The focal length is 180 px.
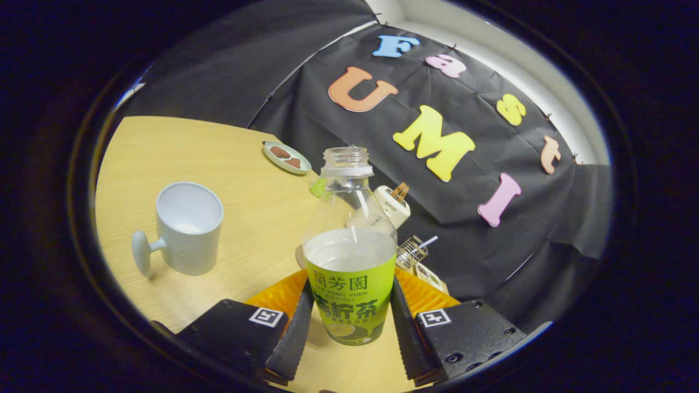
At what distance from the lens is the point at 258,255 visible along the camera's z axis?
23.4 cm

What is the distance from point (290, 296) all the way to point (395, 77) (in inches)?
38.47

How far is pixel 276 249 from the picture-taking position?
0.887ft

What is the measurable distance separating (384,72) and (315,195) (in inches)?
30.43

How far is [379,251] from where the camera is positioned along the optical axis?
9.8cm

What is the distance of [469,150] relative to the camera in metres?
0.62

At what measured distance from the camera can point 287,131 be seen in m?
0.77

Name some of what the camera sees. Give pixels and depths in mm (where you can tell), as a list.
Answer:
- uncapped bottle [350, 245]: 96 mm
- counter [218, 164]: 339 mm
- small plate [286, 157]
- cup [188, 226]

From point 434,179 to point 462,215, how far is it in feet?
0.73

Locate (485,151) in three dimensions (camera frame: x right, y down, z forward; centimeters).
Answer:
(59.5, -25.4, 60.3)

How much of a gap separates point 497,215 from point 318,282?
0.85 meters

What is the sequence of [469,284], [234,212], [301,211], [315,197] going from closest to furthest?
[234,212] → [301,211] → [315,197] → [469,284]

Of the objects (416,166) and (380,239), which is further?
(416,166)

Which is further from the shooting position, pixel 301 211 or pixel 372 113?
pixel 372 113

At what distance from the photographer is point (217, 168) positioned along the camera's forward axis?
323 mm

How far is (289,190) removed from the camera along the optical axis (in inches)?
18.53

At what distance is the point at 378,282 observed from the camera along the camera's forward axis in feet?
0.32

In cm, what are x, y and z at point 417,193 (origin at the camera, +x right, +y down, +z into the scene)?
(26.1, -3.1, 69.6)
